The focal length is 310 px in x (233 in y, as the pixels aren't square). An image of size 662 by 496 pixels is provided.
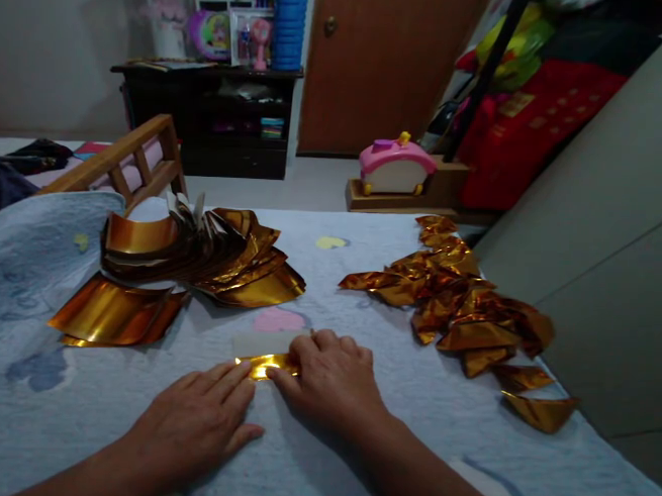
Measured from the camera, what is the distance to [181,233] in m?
0.41

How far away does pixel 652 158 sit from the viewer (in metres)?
0.98

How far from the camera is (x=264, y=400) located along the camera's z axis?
0.998ft

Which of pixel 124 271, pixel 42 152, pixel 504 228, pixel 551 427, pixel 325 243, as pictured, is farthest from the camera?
pixel 504 228

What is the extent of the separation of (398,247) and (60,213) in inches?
23.46

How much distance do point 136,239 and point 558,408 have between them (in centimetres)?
55.3

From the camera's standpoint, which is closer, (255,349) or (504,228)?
(255,349)

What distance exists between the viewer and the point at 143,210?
1.897ft

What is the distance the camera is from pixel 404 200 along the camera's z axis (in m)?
1.27

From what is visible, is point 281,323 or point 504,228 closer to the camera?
point 281,323

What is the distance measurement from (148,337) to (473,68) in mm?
1957

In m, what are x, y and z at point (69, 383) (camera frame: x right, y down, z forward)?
(-0.279, 0.194, 0.270)

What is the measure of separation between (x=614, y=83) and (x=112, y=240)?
1218 millimetres

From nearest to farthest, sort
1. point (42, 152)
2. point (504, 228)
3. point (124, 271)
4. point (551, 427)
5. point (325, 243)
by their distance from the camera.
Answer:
point (551, 427)
point (124, 271)
point (325, 243)
point (42, 152)
point (504, 228)

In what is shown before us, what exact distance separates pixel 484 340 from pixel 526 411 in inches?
3.71

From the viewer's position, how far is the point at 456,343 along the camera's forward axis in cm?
40.0

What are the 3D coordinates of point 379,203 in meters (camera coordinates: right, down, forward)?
(0.170, -0.219, 1.294)

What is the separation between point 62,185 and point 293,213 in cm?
44.2

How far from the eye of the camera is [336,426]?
0.870 feet

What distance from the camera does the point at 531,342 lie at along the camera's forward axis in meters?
0.43

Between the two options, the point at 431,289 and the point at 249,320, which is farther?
the point at 431,289

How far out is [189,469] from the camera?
0.21m

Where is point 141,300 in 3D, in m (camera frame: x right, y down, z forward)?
(-0.246, 0.091, 0.363)
